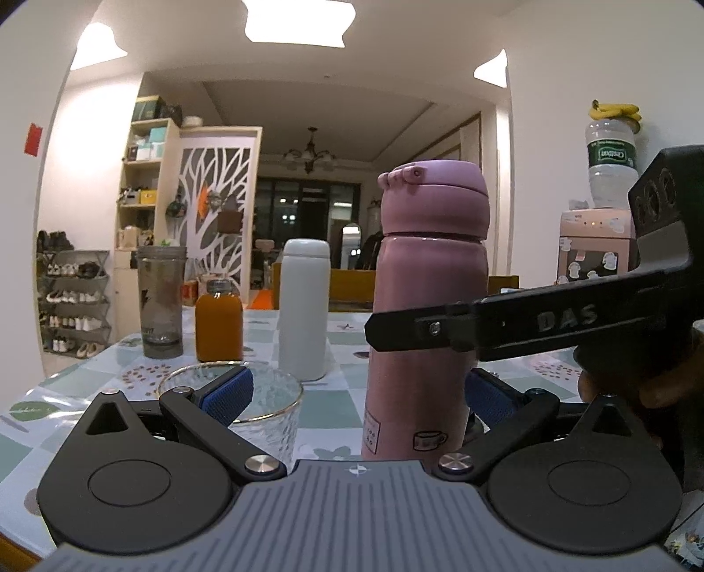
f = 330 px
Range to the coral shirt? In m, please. coral shirt not found
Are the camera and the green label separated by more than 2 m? no
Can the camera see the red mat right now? no
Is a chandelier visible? yes
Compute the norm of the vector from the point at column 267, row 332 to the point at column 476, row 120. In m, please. 3.89 m
